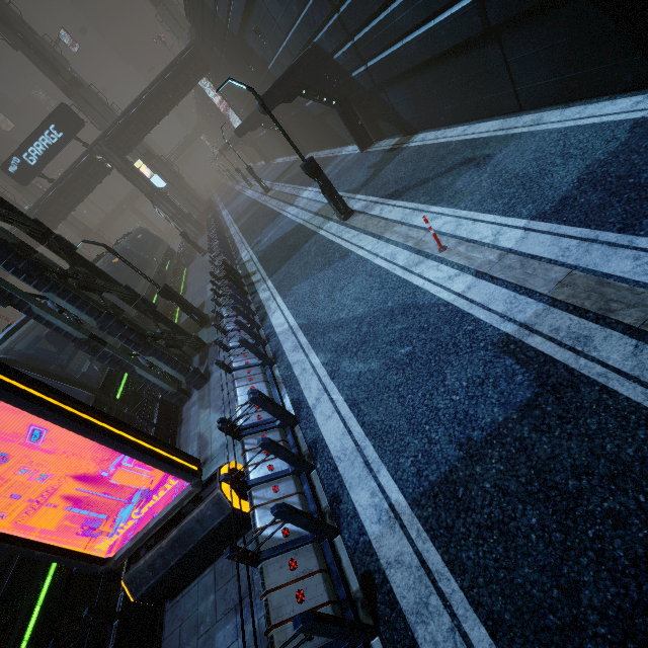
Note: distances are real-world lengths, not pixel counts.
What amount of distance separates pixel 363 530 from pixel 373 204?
10.2 meters

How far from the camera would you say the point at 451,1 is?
8.14 metres

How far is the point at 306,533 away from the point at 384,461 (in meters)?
1.53

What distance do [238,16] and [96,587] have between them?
1007 inches

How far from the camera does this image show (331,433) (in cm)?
606

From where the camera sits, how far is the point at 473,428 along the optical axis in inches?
177

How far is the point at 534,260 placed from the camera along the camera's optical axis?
18.4ft

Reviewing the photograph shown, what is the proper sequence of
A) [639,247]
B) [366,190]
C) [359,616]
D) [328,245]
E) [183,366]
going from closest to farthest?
[359,616] → [639,247] → [183,366] → [328,245] → [366,190]

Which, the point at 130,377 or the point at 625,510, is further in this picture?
the point at 130,377

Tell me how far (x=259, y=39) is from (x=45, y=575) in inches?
979

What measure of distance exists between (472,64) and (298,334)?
9139mm

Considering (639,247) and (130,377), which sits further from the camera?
(130,377)

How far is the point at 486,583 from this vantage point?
3404 mm

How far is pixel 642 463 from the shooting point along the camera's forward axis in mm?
3238

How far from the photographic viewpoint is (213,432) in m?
8.73

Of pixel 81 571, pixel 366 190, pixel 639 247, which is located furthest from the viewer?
pixel 366 190

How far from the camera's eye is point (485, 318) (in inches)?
217

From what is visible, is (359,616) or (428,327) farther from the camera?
(428,327)

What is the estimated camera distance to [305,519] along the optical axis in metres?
4.31

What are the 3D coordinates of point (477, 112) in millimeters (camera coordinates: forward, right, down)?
(10344, 4897, -6740)

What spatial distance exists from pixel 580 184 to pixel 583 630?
6686mm

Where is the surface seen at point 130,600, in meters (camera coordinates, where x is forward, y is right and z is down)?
(5.77, -3.46, 4.93)

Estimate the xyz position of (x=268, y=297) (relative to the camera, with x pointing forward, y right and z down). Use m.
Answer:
(12.38, -2.11, -1.03)
